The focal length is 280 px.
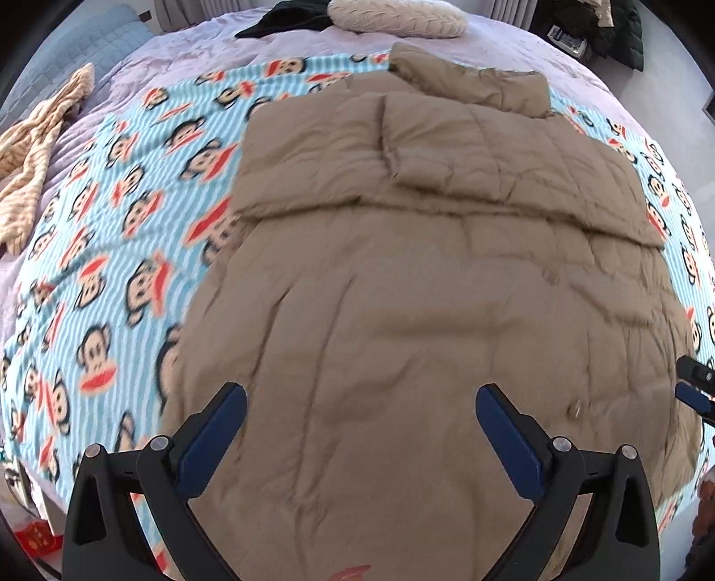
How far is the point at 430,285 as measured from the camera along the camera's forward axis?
0.169 metres

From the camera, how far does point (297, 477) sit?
13.1cm

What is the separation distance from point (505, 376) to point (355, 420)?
90 mm

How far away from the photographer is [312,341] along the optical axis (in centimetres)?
15.6

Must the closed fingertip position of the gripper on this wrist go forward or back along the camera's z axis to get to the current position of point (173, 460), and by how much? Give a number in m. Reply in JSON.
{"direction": "back", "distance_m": 0.075}

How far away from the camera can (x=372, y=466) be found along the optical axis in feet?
0.427

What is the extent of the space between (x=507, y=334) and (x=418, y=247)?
0.274 feet

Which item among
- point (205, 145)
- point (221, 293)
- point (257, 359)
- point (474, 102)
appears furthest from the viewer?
point (205, 145)

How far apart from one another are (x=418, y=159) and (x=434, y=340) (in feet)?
0.479

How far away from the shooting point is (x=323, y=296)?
0.170 meters

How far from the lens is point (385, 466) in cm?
12.9

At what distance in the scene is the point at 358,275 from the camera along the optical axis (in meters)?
0.176

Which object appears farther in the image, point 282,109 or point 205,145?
point 205,145

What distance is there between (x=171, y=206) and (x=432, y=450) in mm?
331

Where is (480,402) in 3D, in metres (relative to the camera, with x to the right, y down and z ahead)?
(0.048, 0.038, 0.098)

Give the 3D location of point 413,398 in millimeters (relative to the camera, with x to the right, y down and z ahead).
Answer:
(29, 51, 141)

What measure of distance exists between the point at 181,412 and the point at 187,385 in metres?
0.020

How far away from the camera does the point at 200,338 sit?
159mm

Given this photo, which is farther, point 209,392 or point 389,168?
point 389,168

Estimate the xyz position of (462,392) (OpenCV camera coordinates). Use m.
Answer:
(0.057, 0.049, 0.140)

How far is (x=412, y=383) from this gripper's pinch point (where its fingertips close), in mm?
33

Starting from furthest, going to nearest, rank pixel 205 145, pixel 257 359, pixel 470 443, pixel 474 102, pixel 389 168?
1. pixel 205 145
2. pixel 474 102
3. pixel 389 168
4. pixel 257 359
5. pixel 470 443

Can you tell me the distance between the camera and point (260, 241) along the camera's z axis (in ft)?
0.660

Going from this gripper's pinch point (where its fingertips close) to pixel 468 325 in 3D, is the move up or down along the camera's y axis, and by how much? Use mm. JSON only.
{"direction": "up", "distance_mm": 23}

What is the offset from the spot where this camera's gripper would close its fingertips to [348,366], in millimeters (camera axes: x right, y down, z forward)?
(-6, -1, 19)

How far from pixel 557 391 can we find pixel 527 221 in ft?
0.464

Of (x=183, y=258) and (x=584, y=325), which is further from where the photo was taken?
(x=183, y=258)
